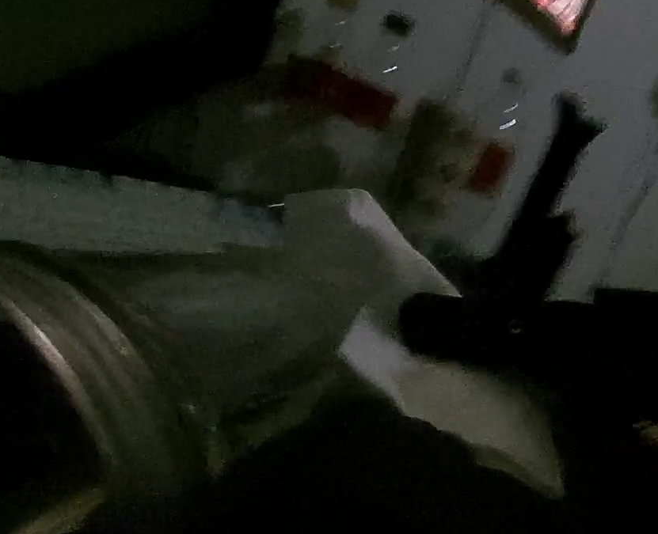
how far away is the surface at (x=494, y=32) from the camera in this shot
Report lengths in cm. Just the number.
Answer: 71.4
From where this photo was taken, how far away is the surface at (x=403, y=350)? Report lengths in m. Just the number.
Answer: 0.208
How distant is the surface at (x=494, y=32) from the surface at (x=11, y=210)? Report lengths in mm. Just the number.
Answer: 646
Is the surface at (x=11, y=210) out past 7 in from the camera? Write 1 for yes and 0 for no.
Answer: 1
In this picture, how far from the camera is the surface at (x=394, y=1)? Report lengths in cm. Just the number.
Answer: 62.2
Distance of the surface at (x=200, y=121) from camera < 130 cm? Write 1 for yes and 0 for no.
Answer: 1
